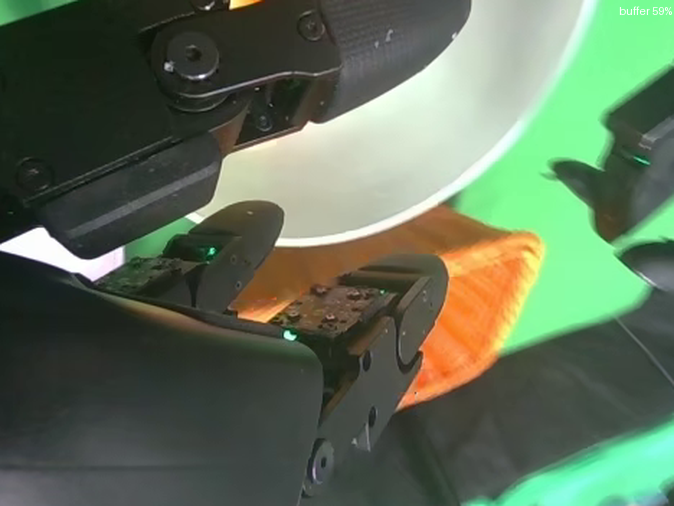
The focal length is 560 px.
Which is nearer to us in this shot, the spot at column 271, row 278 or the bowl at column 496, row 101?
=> The bowl at column 496, row 101
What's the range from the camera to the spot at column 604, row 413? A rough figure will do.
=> 943 millimeters
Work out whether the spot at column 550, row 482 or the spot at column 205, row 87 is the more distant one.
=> The spot at column 550, row 482
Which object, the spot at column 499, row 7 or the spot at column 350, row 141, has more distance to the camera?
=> The spot at column 350, row 141
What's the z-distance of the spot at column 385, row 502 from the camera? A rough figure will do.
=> 842 millimeters
